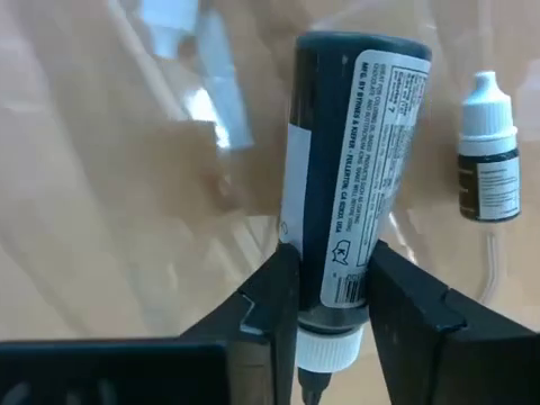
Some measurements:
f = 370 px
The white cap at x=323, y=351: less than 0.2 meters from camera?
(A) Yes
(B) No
A

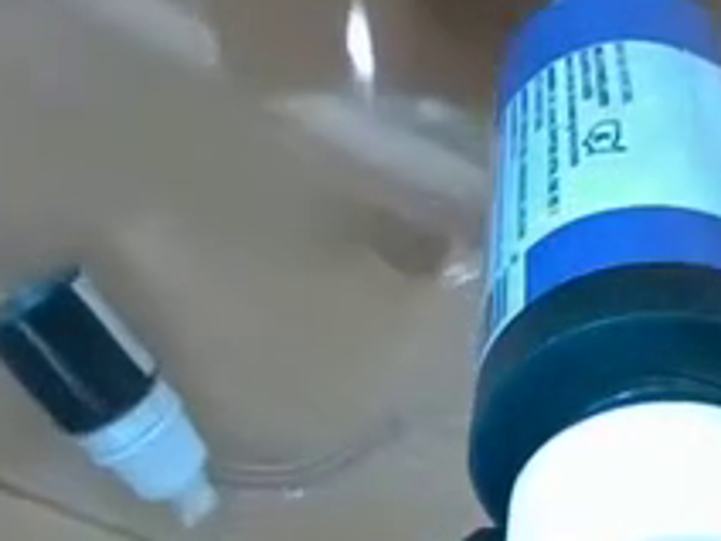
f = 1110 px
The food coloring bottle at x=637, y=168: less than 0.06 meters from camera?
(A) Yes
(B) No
B

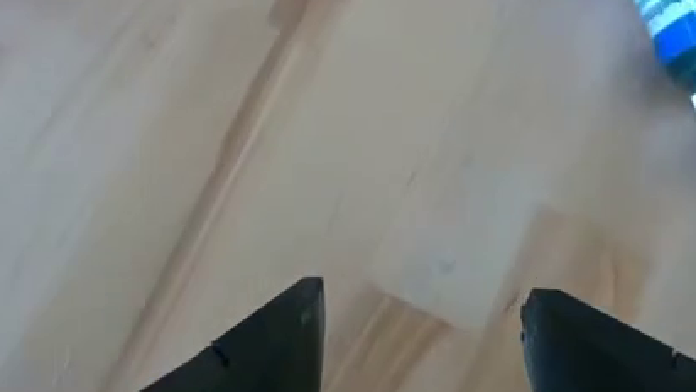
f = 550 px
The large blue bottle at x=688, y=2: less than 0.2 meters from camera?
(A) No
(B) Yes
B

